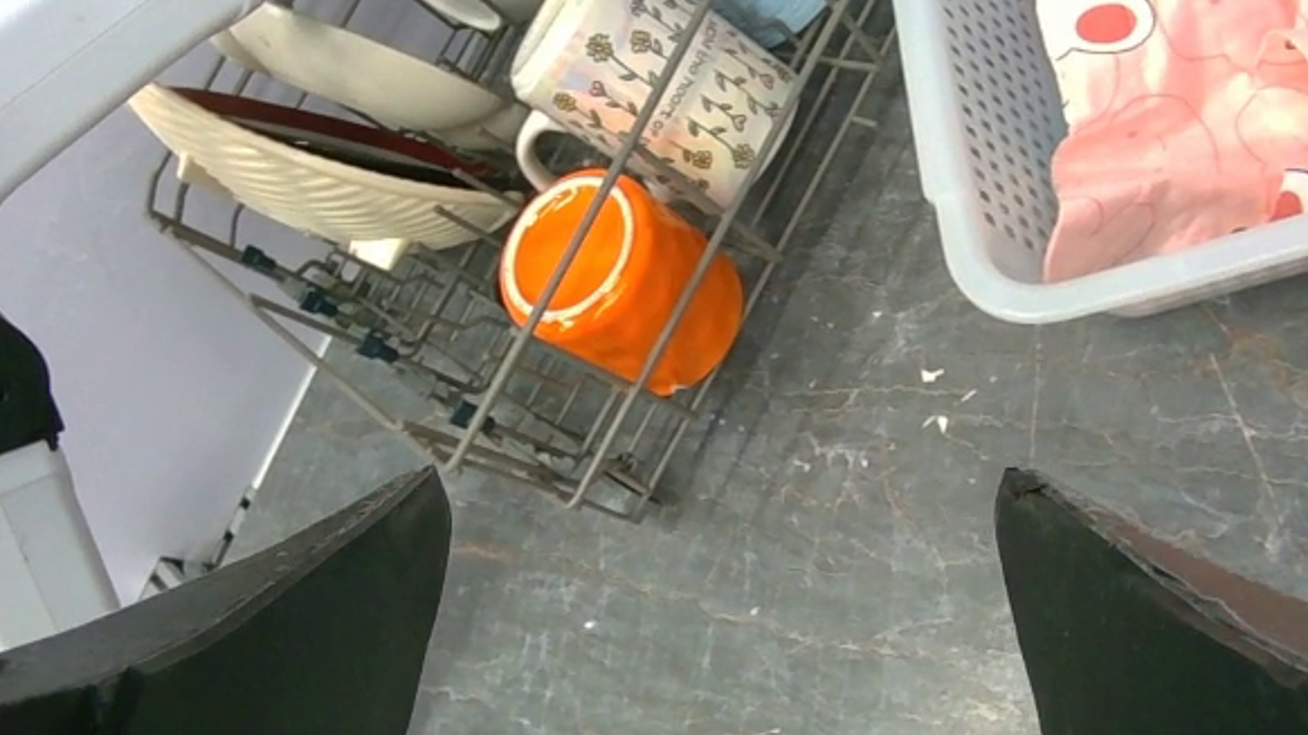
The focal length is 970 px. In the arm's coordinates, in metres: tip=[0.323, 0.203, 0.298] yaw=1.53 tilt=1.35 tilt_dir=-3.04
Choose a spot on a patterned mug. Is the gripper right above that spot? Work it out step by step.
Patterned mug: pixel (598, 46)
Where the gripper would land: (1133, 685)
Error right in the picture ~ -0.150 m
Error up in the picture ~ 0.266 m
Picture right, in the arm's axes = (cos(yaw), sin(yaw)) = (cos(1.53), sin(1.53)) = (0.041, 0.999)
Picture up, in the arm's axes = (-sin(yaw), cos(yaw)) = (-0.999, 0.041)
Move = error right * picture right + error up * picture up = -0.150 * (0.041, 0.999) + 0.266 * (-0.999, 0.041) = (-0.272, -0.139) m
New position = tip + move = (0.323, 0.203) + (-0.272, -0.139) = (0.051, 0.064) m
Length of the move = sqrt((-0.272)**2 + (-0.139)**2) = 0.305 m
Lined up (within 0.02 m)? 0.305 >= 0.02, so no
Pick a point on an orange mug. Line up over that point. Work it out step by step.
Orange mug: pixel (639, 255)
Where the gripper would land: (1133, 685)
Error right in the picture ~ -0.148 m
Error up in the picture ~ 0.175 m
Picture right, in the arm's axes = (cos(yaw), sin(yaw)) = (cos(1.53), sin(1.53)) = (0.041, 0.999)
Picture up, in the arm's axes = (-sin(yaw), cos(yaw)) = (-0.999, 0.041)
Move = error right * picture right + error up * picture up = -0.148 * (0.041, 0.999) + 0.175 * (-0.999, 0.041) = (-0.181, -0.141) m
New position = tip + move = (0.323, 0.203) + (-0.181, -0.141) = (0.142, 0.062) m
Length of the move = sqrt((-0.181)**2 + (-0.141)**2) = 0.229 m
Lined up before moving (within 0.02 m)? 0.229 >= 0.02, so no
